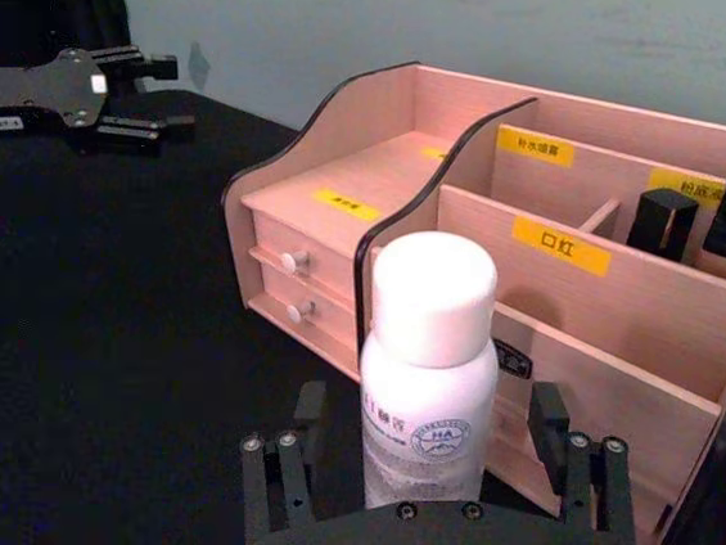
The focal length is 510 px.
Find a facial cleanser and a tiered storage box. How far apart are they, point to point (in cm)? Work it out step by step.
Facial cleanser: at (428, 373), depth ≈ 14.2 cm
Tiered storage box: at (383, 172), depth ≈ 34.9 cm
Gap across the image ≈ 8.5 cm
Depth gap = 34.9 - 14.2 = 20.7 cm
Distance = √(gap across the image² + depth gap²) = √(8.5² + 20.7²) = 22.4 cm
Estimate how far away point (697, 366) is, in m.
0.224
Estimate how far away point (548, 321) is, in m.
0.268
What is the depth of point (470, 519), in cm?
10.0
